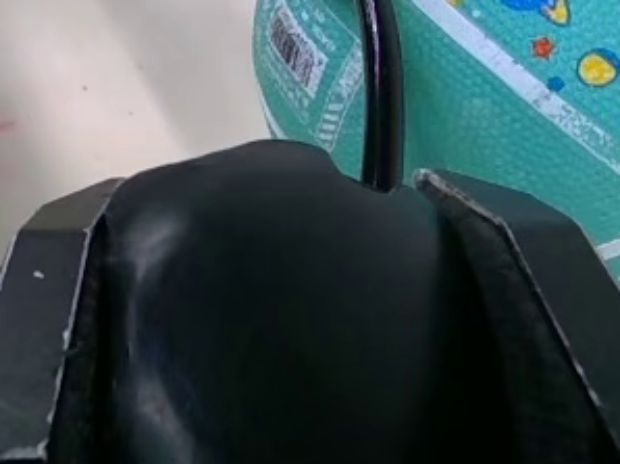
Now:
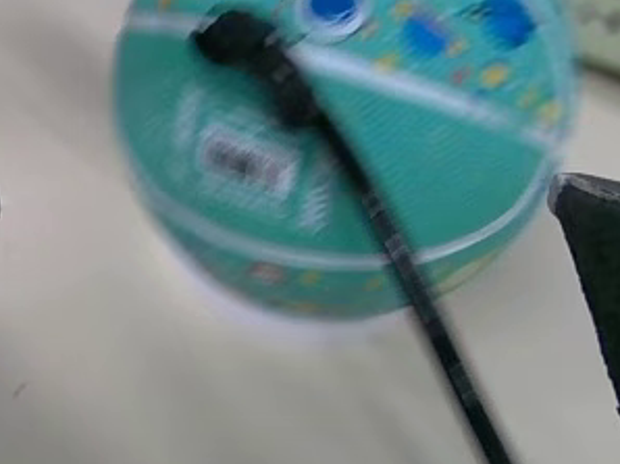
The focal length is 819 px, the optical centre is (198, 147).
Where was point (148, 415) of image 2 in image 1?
hidden
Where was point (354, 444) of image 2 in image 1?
out of view
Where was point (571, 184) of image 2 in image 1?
on the gripper
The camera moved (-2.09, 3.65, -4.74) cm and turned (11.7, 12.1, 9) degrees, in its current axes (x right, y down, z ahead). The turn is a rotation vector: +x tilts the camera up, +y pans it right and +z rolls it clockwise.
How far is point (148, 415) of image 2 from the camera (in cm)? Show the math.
In image 1: hidden, so can't triangulate
Depth by eye ≈ 27.0 cm
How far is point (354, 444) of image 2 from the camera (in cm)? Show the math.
In image 1: out of view, so can't triangulate
Depth by eye ≈ 26.6 cm
